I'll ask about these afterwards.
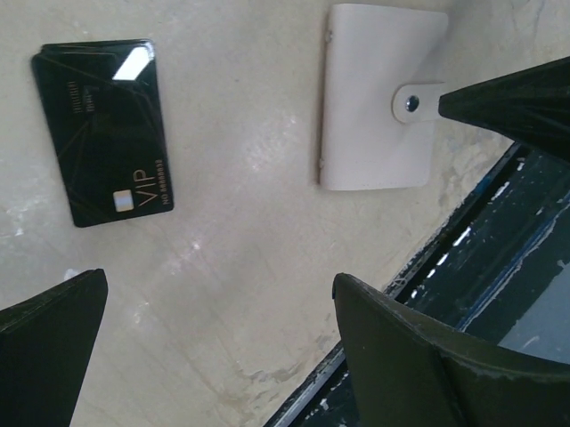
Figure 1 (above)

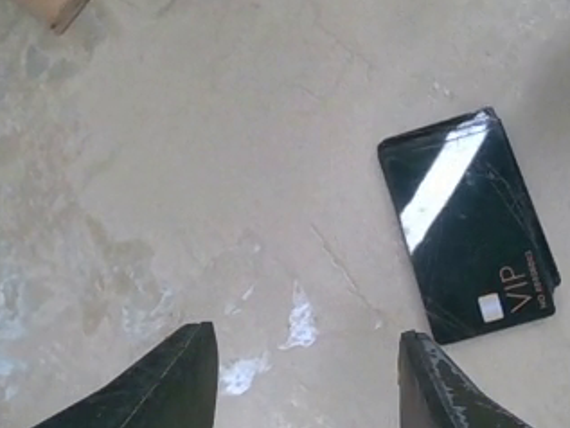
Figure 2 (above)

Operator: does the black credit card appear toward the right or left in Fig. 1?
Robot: Left
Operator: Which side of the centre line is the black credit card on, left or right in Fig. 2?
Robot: Right
